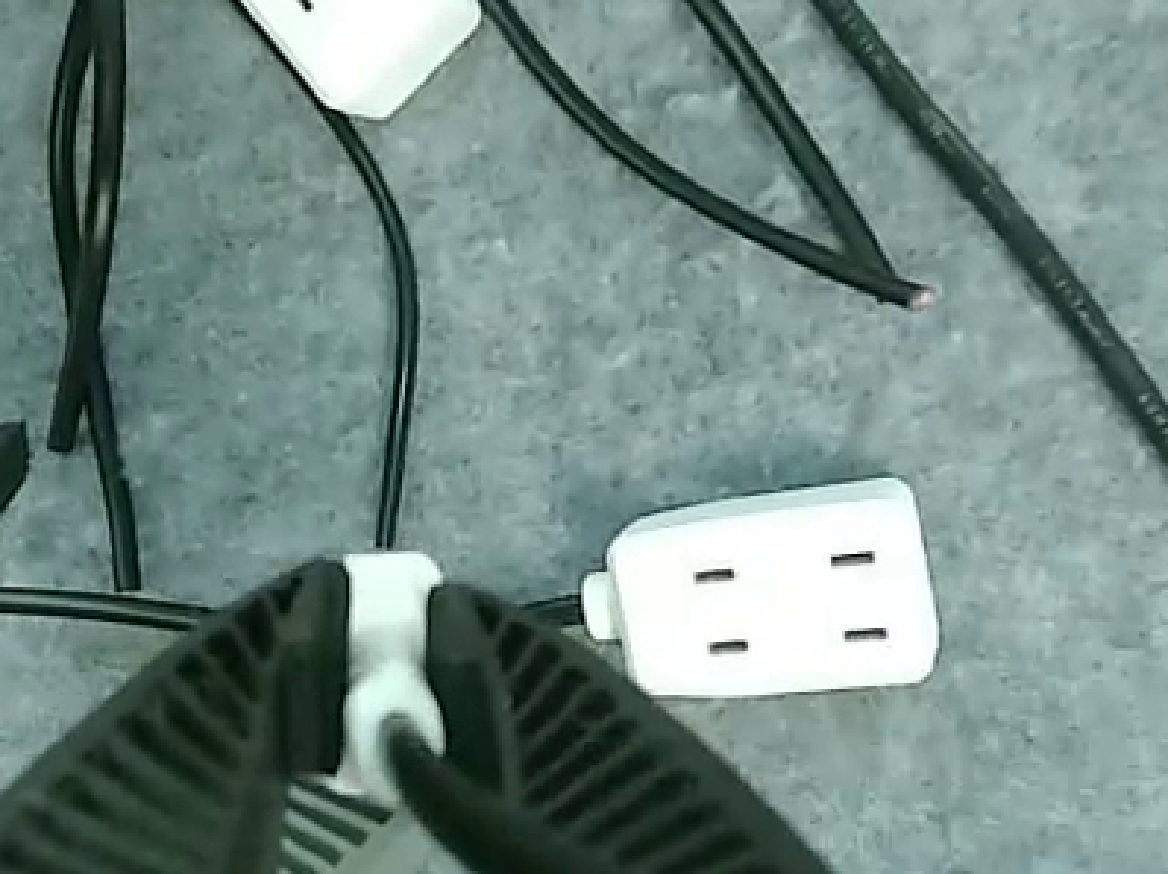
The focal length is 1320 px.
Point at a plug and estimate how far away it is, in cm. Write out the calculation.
Position in the image: (770, 593)
Edges: (589, 624), (929, 577)
Span in the image = √((929 - 589)² + (624 - 577)²) = 343 px
Actual span ≈ 5.6 cm
Distance from the camera = focal length × actual span / span in the image = 1320 × 5.6 / 343 = 21.6 cm
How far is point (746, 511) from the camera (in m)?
0.214
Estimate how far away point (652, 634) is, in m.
0.215
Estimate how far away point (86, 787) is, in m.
0.094
